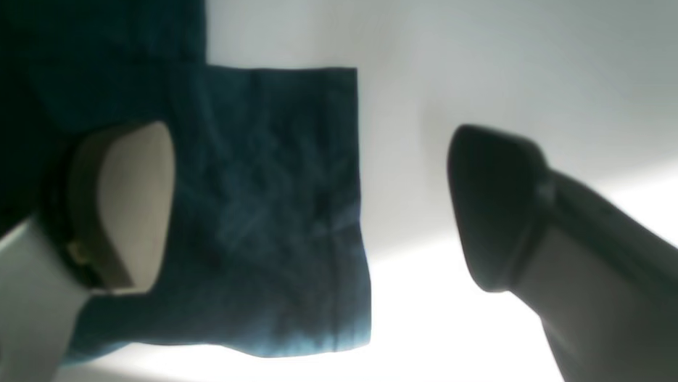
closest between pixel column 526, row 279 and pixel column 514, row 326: Pixel column 526, row 279.
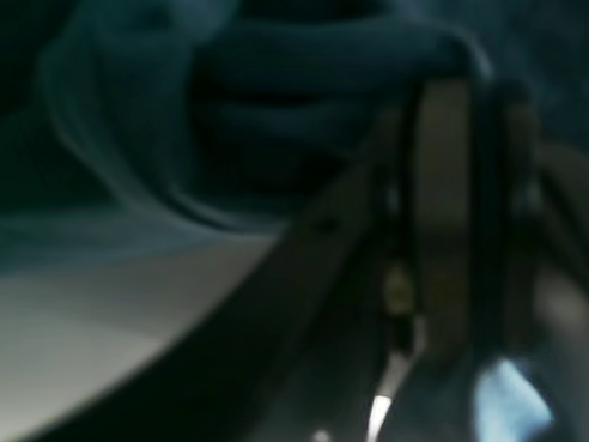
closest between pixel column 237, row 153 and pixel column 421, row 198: Pixel column 421, row 198.
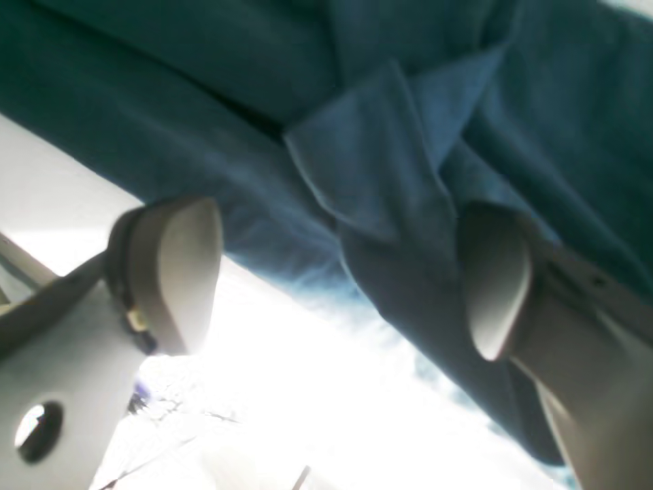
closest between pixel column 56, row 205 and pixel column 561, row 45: Pixel column 561, row 45.
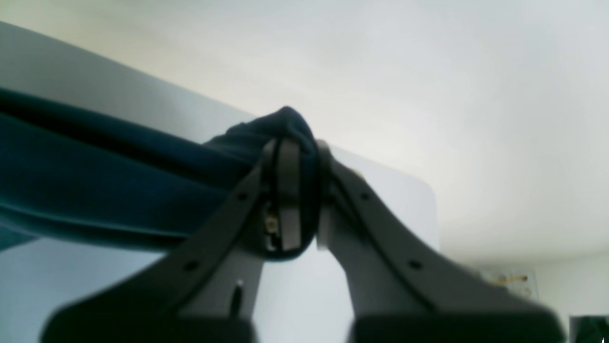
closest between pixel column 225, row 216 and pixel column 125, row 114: Pixel column 225, row 216.
